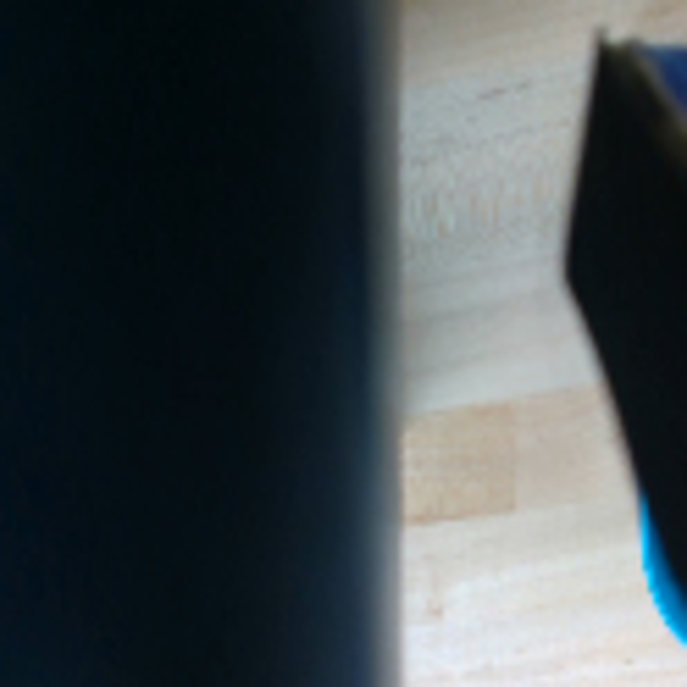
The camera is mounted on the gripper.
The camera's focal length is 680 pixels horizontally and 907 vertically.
Which is farther from the spot the photo was taken from, the surface at (601, 412) or the surface at (628, 30)?
Farther: the surface at (601, 412)
How far is the surface at (601, 401) from where the picture was taken?
It's roughly 20.7cm from the lens.
Does the surface at (401, 639) lie farther from the camera than the surface at (617, 36)? Return a boolean.
True
